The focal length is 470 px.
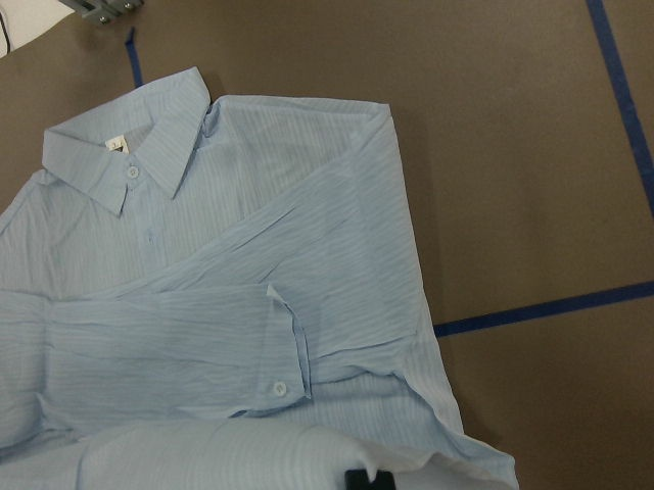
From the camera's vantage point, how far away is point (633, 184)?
0.33 meters

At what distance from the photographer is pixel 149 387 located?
45.7cm

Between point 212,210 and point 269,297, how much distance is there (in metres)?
0.10

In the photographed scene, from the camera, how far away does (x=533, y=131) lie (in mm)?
352

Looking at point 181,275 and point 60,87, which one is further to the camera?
point 60,87

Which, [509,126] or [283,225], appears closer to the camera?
[509,126]

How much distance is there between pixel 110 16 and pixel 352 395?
44.2 centimetres

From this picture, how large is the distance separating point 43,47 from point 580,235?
0.57 metres

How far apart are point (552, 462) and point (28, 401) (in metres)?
0.52

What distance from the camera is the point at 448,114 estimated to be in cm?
37.4

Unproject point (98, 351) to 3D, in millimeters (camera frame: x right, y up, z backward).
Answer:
(-234, -110, -481)

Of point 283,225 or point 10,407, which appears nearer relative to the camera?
point 283,225

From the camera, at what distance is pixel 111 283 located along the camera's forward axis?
0.48 metres

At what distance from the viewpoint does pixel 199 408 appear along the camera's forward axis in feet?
1.43

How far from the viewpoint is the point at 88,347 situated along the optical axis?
485 mm

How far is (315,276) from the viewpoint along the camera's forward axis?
0.40m

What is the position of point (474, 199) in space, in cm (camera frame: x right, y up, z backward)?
(11.3, 3.4, -36.5)

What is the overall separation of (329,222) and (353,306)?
0.07 metres

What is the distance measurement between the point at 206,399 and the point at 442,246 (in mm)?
253

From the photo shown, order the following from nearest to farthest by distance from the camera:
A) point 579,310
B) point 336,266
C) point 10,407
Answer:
point 579,310
point 336,266
point 10,407

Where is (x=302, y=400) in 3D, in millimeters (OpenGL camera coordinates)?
(-22, -134, -402)

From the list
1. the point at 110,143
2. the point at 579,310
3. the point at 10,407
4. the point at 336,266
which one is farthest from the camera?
the point at 10,407

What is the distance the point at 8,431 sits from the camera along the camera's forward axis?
0.52 m
